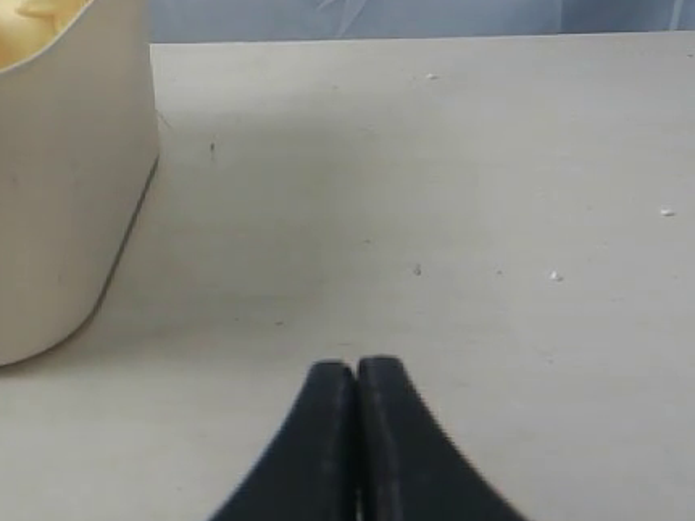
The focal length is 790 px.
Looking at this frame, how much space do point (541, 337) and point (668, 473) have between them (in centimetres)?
8.4

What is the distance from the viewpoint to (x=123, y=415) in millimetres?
350

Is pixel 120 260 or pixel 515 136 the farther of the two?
pixel 515 136

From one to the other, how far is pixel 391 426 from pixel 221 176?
420 mm

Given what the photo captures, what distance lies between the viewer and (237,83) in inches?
23.94

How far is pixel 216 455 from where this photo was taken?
0.333 m

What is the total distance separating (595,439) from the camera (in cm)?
33.7

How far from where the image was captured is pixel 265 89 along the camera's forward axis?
1.960ft

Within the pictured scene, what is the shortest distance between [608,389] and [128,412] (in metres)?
0.211

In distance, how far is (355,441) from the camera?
100 millimetres

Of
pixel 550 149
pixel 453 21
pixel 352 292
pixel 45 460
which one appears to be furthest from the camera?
pixel 453 21

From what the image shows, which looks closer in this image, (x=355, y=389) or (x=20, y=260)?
(x=355, y=389)

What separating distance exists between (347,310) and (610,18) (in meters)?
0.532

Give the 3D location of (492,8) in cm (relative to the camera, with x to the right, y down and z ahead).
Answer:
(14.4, -24.9, 77.3)

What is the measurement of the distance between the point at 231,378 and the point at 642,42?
1.572 ft

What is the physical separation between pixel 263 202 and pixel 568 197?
0.602 feet

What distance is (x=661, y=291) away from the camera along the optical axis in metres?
0.409

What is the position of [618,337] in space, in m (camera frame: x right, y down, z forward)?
(0.129, 0.037, 0.383)

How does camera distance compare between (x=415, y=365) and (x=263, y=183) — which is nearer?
(x=415, y=365)

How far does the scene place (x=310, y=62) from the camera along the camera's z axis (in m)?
0.636

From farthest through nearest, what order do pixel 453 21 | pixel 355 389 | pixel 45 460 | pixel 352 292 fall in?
pixel 453 21 → pixel 352 292 → pixel 45 460 → pixel 355 389

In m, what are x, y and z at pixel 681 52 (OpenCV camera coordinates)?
(0.272, -0.169, 0.641)

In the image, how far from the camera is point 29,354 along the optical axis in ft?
1.211
